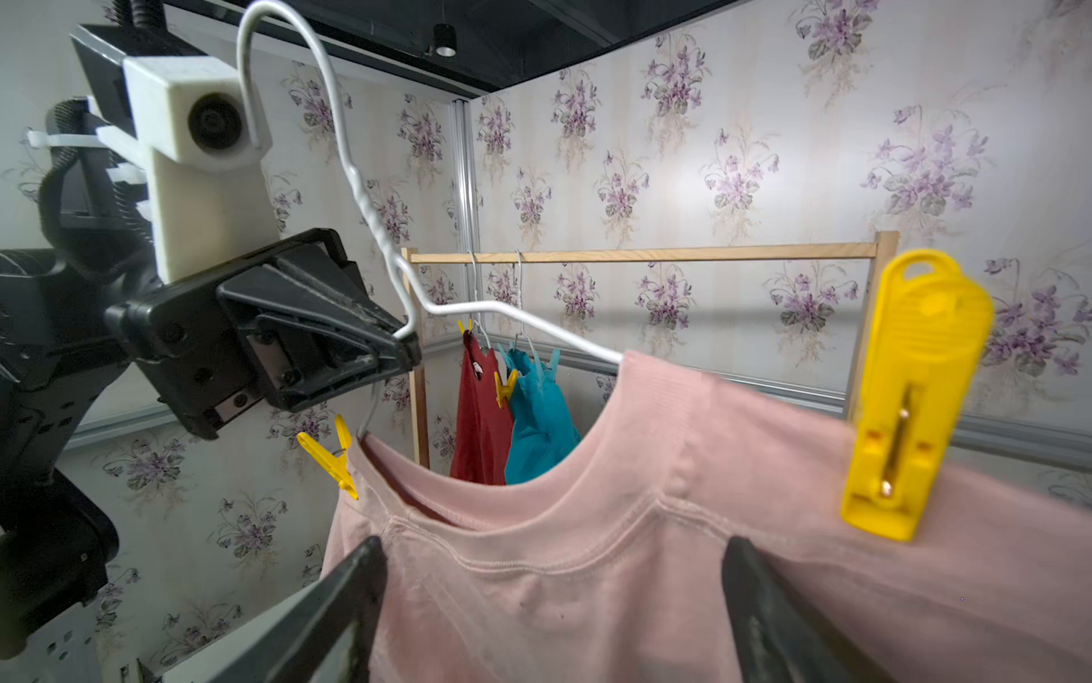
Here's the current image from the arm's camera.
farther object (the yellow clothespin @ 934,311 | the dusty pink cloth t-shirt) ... dusty pink cloth t-shirt
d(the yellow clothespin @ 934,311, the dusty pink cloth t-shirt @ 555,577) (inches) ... 5
